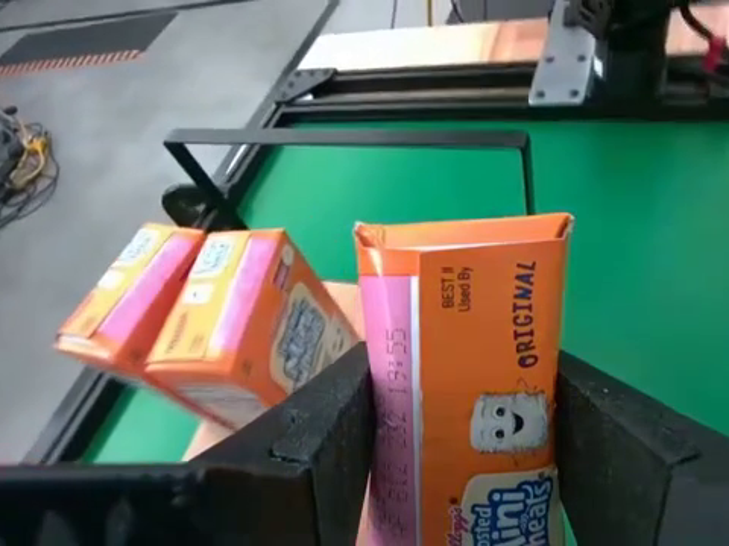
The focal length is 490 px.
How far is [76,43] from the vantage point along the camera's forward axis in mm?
3559

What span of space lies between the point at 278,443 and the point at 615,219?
1.184 ft

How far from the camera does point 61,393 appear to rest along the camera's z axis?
170.4 cm

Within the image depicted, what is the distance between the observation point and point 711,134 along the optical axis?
371mm

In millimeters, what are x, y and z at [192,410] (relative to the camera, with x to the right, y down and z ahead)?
(-85, 68, 252)

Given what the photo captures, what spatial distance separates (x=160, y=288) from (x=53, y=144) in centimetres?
309.7

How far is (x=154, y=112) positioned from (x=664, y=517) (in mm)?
2952

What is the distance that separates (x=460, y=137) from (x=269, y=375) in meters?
0.133

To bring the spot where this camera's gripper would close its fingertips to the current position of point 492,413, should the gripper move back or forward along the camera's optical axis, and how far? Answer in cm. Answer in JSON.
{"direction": "back", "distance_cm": 2.4}

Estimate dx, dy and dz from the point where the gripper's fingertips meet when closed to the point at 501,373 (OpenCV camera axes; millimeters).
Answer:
(3, -3, -25)

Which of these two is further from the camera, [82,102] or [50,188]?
[82,102]

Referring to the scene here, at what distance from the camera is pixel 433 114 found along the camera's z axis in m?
0.486

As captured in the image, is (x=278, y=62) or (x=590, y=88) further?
(x=278, y=62)

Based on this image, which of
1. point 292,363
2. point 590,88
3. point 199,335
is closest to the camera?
point 199,335

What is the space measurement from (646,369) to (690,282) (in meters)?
0.072

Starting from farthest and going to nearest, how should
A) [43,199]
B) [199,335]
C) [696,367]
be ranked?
[43,199]
[696,367]
[199,335]

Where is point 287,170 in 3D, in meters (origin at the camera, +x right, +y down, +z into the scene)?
(-0.078, -0.106, 0.523)

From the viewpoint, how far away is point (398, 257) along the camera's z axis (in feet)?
0.269

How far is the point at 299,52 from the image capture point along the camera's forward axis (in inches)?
99.98

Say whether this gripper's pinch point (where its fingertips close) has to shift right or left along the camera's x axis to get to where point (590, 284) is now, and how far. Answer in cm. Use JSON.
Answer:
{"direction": "right", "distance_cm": 13.9}

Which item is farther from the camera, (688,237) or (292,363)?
(688,237)

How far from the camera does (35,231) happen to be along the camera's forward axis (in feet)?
7.742

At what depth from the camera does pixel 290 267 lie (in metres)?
0.228

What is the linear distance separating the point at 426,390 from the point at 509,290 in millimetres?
22

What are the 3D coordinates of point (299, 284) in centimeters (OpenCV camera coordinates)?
(-3.0, 0.5, 23.6)

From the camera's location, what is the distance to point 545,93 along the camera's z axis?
42.8 centimetres

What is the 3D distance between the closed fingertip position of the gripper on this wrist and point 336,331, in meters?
0.171
